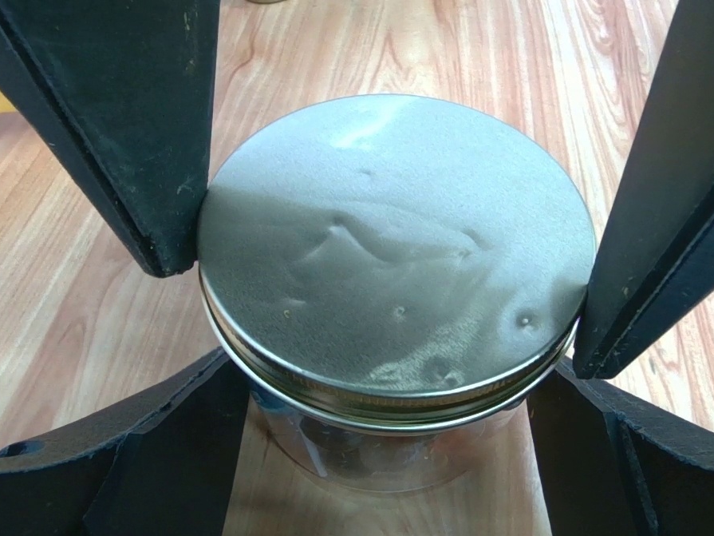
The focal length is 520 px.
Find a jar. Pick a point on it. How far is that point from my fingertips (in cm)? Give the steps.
Where the fingertips would meet: at (390, 358), depth ~ 14.9 cm
Jar: at (397, 230), depth ~ 10.3 cm
Ahead = object depth - fingertip depth = 10.3 - 14.9 = -4.6 cm
Right of the fingertips ~ 0.2 cm
Down from the fingertips ~ -3.1 cm
Straight-line distance = sqrt(ahead**2 + right**2 + down**2) = sqrt((-4.6)**2 + 0.2**2 + (-3.1)**2) = 5.6 cm
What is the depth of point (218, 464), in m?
0.119
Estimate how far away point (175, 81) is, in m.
0.090
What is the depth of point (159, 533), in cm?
9.0
